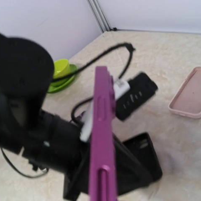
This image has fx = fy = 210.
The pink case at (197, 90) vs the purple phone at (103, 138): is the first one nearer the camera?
No

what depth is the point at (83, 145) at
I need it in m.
The point at (83, 145) is at a depth of 0.215m.

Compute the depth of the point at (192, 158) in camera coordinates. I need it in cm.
The estimated depth of the point at (192, 158) from the camera is 32.7cm.

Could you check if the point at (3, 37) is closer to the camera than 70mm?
No

